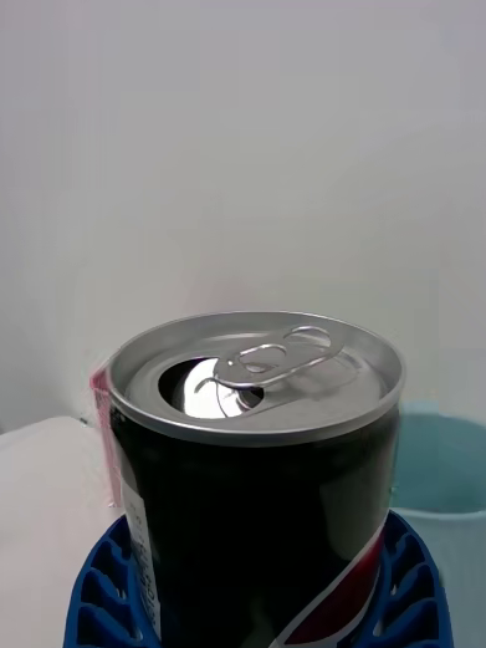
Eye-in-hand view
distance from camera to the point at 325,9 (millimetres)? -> around 455 millimetres
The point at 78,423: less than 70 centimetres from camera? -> no
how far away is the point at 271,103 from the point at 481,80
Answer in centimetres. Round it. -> around 21 centimetres
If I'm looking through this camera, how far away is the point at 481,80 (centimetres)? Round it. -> around 38 centimetres
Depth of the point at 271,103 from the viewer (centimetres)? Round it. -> around 52 centimetres
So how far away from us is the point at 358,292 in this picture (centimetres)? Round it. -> around 49 centimetres
